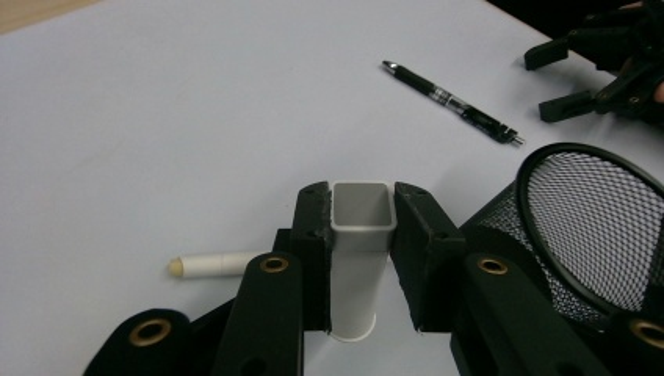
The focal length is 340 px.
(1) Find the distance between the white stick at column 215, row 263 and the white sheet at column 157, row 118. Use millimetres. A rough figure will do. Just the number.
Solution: 131
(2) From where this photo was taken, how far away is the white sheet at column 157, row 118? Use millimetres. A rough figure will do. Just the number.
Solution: 258
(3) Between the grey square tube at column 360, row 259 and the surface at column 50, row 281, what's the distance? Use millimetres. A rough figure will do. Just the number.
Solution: 183
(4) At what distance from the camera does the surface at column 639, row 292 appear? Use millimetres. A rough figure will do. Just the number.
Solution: 167
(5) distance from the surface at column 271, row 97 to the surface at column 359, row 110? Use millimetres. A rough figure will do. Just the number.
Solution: 76
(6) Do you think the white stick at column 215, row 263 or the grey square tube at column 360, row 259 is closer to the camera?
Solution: grey square tube
